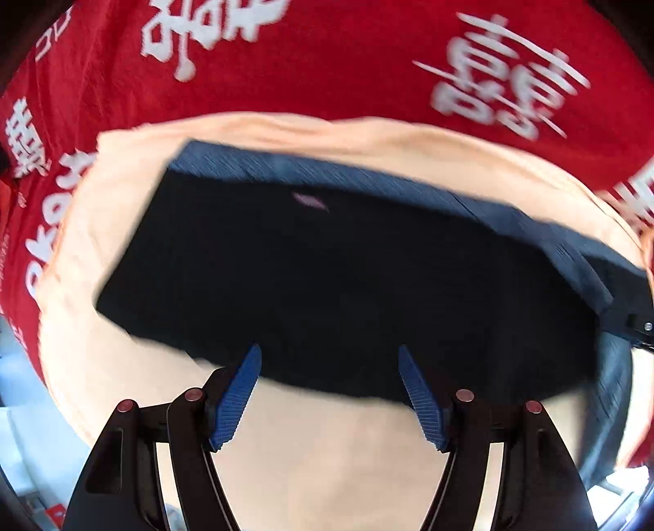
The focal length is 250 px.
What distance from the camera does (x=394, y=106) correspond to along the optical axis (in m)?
0.23

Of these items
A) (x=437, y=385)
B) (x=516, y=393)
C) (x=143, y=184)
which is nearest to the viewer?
(x=437, y=385)

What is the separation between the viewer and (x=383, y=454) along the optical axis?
16.5 centimetres

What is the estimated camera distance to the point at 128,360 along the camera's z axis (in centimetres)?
17.8

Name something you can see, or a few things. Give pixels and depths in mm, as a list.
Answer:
- dark pants (327, 278): 192 mm
- peach cloth (327, 449): 169 mm

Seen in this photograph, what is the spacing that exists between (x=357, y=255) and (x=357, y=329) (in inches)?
2.34

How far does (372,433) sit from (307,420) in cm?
5.3

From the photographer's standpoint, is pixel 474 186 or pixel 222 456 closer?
pixel 222 456

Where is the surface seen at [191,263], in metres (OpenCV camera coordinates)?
(-0.111, -0.012, 0.181)

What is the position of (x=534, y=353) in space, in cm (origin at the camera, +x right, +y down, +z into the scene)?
(18.7, 6.8, 16.4)

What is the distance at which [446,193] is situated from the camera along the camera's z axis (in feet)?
0.67

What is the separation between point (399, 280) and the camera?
0.20 meters

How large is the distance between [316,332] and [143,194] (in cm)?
24.7

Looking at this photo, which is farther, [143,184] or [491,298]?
[143,184]

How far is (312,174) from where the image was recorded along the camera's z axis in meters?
0.20

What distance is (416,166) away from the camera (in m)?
0.23

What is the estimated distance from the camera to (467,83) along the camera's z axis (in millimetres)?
173

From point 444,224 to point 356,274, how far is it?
9.1cm
